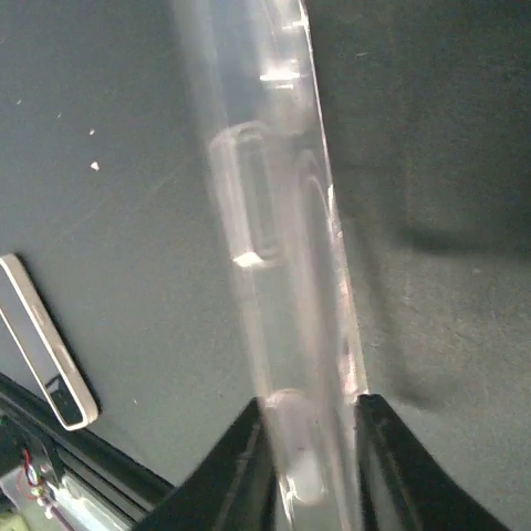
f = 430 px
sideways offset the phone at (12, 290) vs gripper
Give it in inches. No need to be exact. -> Something like 9 in left.
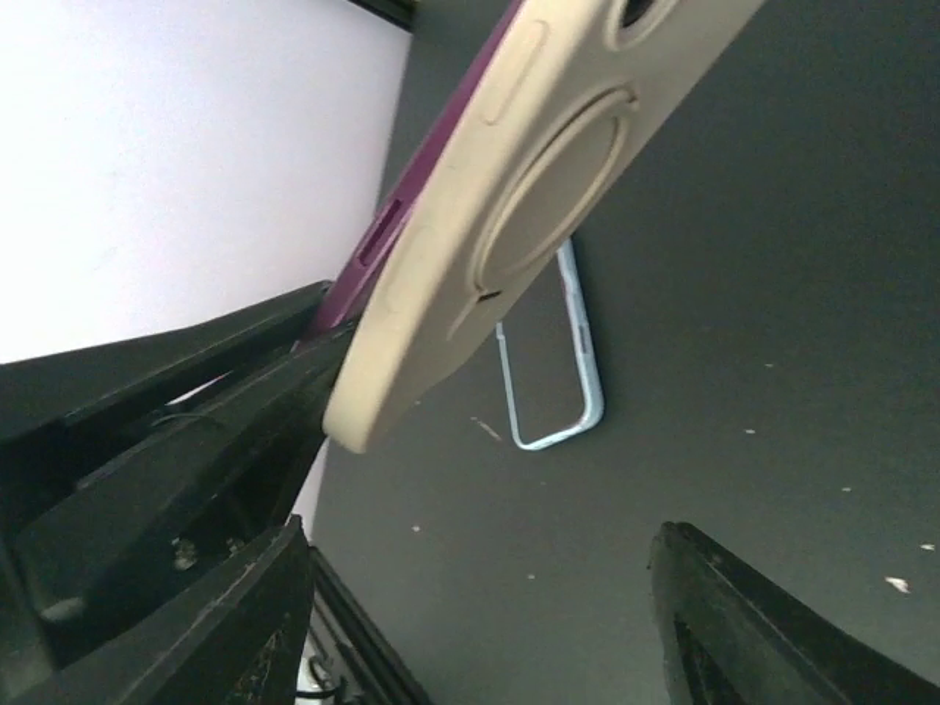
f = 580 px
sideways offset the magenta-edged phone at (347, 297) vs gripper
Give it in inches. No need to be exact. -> Something like 1 in left.
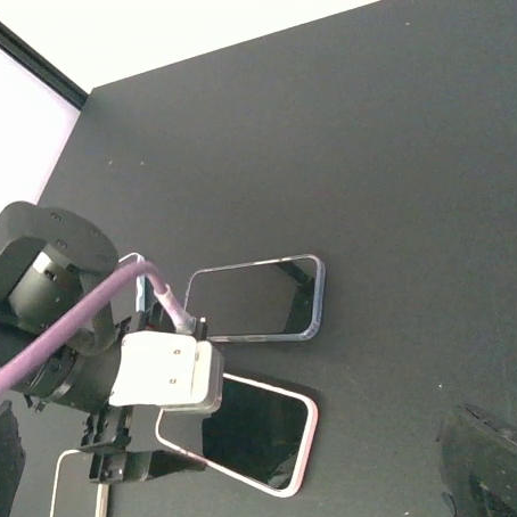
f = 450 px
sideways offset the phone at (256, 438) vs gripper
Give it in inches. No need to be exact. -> Something like 1 in right.
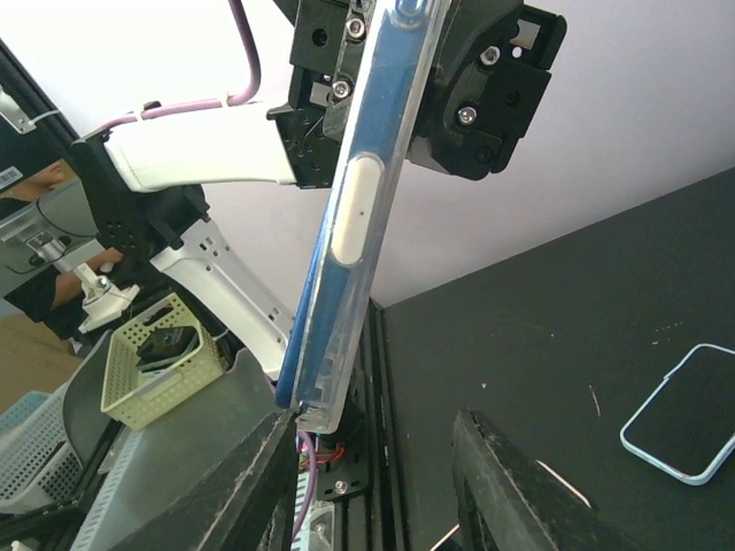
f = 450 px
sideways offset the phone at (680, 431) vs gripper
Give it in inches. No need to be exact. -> Something like 11 in right.
